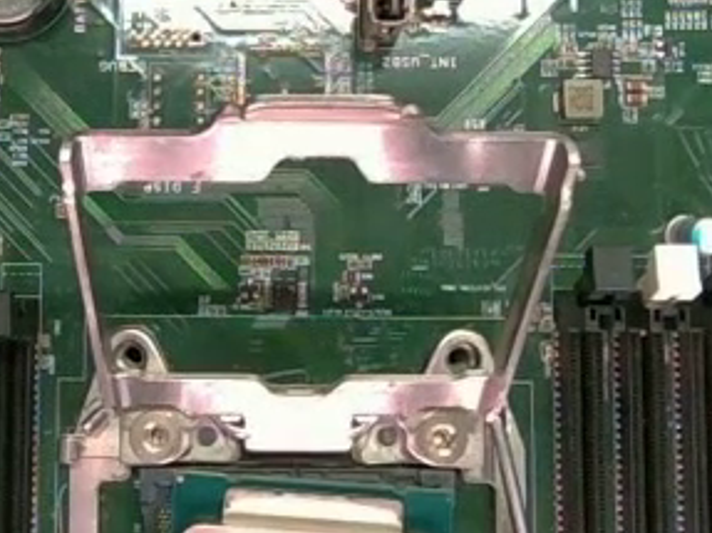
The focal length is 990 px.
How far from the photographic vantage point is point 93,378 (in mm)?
162

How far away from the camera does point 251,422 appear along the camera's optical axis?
0.523 feet

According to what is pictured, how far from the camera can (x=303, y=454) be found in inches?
6.38

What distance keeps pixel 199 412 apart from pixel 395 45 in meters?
0.071

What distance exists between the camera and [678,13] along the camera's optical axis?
6.97 inches

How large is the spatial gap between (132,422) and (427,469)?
0.048 meters

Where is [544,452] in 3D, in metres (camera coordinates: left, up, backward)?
(-0.031, -0.031, -0.170)

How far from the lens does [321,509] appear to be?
157 millimetres

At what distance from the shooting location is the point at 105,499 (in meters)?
0.162

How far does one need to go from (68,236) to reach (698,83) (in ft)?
0.368

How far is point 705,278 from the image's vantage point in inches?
6.41

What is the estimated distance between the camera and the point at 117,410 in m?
0.158

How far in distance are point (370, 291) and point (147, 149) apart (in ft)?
0.210

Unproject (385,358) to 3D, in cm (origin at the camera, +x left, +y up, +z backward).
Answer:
(-0.5, -1.5, -16.9)

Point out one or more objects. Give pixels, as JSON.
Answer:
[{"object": "cpu cover", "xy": [306, 149]}]
